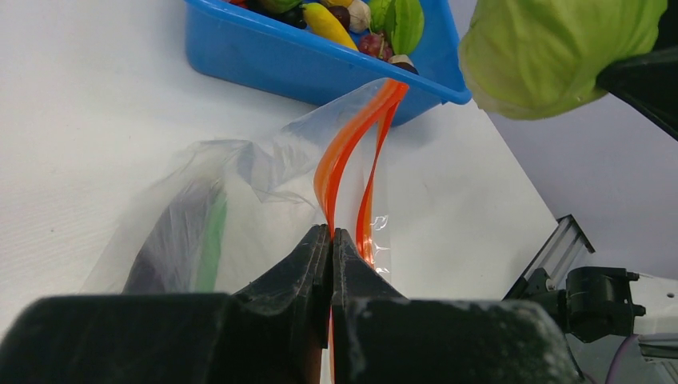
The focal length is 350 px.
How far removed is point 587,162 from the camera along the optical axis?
2.266 feet

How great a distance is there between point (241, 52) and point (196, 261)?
224mm

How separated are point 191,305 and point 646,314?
571 millimetres

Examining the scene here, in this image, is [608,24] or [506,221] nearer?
[608,24]

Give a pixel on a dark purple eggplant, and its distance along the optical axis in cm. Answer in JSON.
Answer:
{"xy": [163, 241], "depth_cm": 31.2}

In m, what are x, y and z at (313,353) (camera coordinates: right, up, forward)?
(-0.008, -0.040, 0.089)

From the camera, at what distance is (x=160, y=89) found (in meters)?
0.383

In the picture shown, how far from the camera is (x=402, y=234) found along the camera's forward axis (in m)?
0.488

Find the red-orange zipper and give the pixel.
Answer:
(345, 156)

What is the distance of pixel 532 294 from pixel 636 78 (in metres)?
0.470

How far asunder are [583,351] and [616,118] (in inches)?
16.66

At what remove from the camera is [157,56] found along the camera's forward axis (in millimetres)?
397

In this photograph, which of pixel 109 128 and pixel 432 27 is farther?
pixel 432 27

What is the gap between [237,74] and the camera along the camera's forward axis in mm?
415

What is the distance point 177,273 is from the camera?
0.304m

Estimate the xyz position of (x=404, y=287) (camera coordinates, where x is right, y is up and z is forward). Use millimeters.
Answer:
(81, -120, 456)

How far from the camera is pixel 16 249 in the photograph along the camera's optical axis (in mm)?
271

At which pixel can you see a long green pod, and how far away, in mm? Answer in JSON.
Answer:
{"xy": [212, 241], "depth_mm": 330}

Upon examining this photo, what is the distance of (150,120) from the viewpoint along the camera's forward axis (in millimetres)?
365

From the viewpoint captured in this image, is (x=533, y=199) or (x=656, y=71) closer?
(x=656, y=71)
